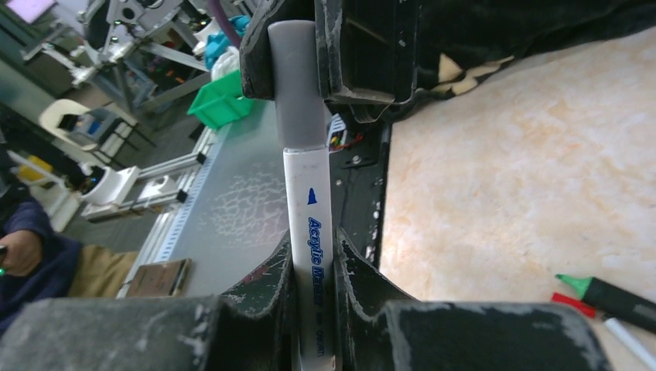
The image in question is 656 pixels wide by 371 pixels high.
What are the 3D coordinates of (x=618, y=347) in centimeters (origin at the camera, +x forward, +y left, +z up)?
(28.6, -25.1, -13.8)

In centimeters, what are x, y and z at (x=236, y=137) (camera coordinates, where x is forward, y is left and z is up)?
(86.3, 23.7, 12.9)

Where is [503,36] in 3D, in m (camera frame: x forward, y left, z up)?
(0.484, -0.257, 0.221)

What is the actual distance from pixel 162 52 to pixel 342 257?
335.8cm

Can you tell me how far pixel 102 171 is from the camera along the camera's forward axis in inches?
36.90

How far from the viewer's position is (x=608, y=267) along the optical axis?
0.322m

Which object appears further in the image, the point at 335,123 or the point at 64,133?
the point at 64,133

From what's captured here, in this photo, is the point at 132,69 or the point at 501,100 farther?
the point at 132,69

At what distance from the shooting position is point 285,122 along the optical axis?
94mm

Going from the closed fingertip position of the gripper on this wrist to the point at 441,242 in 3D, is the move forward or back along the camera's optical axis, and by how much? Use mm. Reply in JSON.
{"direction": "forward", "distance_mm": 276}

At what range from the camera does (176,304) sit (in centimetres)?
3.4

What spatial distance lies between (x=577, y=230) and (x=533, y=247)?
0.153 feet

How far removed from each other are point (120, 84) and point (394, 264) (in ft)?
12.339

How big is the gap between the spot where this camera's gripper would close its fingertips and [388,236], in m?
0.337

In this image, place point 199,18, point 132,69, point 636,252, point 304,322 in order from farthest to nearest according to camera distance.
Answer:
point 132,69
point 199,18
point 636,252
point 304,322

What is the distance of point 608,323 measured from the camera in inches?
11.55

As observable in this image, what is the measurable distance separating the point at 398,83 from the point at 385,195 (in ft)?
1.264

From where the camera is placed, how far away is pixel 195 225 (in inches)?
28.53

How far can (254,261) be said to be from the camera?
568mm

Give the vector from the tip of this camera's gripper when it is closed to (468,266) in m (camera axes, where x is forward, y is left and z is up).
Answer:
(0.242, -0.168, -0.072)

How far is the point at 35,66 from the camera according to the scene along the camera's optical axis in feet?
12.356

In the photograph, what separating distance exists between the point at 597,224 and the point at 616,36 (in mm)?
301

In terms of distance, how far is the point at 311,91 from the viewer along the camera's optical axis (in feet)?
0.299

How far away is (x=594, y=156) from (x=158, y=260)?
778 mm

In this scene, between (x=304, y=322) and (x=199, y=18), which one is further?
(x=199, y=18)

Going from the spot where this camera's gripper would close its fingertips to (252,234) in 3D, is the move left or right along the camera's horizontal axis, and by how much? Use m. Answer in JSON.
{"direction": "left", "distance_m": 0.134}

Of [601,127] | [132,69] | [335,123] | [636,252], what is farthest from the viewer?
[132,69]
